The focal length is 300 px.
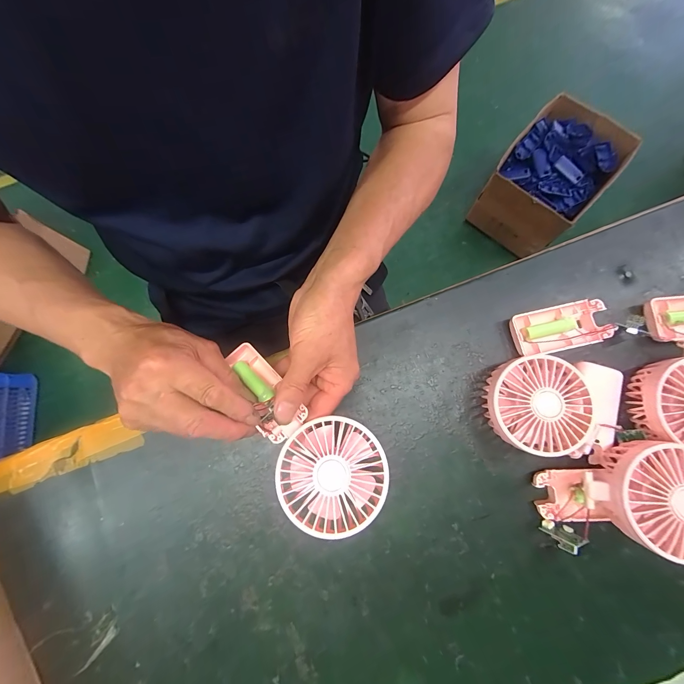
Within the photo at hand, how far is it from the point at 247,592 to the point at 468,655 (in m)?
0.209

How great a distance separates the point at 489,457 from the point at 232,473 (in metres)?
0.259

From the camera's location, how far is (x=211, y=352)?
0.255 metres

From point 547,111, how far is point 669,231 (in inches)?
33.27

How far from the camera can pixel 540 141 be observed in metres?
0.889

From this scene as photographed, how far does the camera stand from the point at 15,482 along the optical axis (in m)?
0.304

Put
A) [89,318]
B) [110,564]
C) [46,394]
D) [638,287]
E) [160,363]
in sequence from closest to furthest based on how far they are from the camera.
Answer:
[160,363] < [89,318] < [110,564] < [638,287] < [46,394]

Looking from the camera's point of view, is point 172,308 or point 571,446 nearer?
point 571,446

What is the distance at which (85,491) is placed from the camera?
0.299m

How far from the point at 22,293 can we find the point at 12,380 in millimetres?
1115

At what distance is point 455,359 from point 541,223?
80.3cm

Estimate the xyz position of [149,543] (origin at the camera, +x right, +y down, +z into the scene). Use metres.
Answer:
(-0.185, 0.194, 0.286)

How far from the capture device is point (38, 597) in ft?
0.937

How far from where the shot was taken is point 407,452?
0.299 m

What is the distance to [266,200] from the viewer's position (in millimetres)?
302

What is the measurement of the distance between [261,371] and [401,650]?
28.8 centimetres

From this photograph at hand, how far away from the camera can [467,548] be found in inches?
11.09

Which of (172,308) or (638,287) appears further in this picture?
(172,308)

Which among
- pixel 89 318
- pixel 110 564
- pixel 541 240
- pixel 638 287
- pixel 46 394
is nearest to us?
pixel 89 318

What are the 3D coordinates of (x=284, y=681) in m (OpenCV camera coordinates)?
(-0.052, 0.306, 0.267)

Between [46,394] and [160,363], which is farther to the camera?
[46,394]

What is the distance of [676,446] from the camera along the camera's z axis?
0.786 ft

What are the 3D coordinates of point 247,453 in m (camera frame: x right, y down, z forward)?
(-0.096, 0.113, 0.301)
